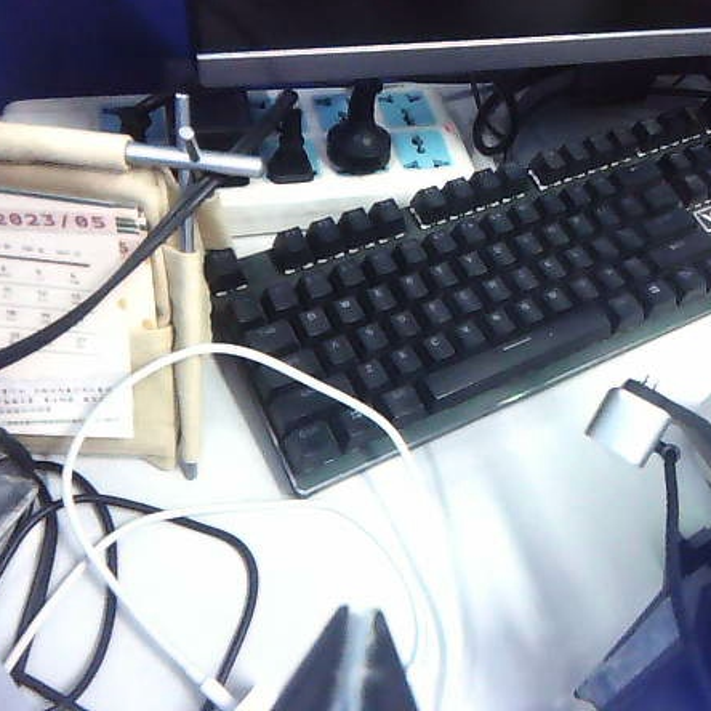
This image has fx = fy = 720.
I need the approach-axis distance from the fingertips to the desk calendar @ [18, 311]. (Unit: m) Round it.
about 0.19 m
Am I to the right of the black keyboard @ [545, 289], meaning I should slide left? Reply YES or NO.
NO
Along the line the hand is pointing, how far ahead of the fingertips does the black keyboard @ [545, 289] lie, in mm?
about 303 mm
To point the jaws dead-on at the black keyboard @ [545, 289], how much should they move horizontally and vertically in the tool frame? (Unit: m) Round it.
0.07 m right and 0.10 m down
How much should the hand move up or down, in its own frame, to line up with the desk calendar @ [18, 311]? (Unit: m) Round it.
0.06 m down
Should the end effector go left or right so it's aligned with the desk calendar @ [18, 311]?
left
